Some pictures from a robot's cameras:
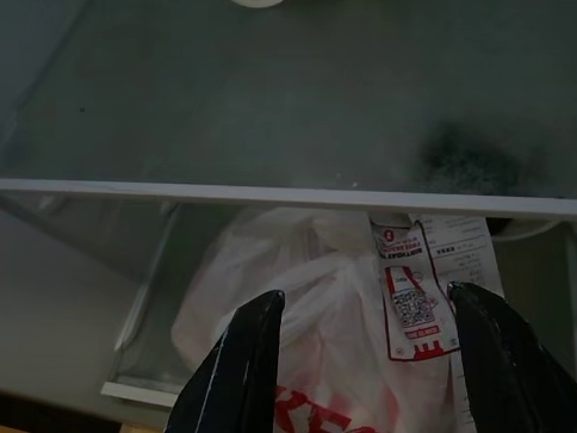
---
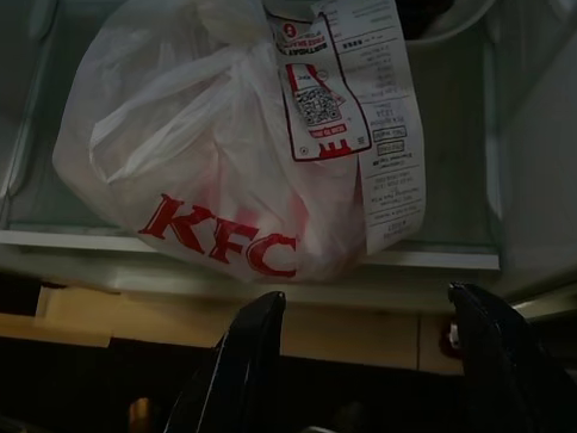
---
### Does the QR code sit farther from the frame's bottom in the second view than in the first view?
yes

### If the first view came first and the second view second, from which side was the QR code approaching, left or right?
right

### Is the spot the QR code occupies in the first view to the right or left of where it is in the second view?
right

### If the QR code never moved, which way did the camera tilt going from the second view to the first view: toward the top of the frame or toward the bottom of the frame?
toward the top of the frame

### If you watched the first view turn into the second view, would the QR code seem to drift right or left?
left

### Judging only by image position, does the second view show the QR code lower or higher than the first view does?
higher

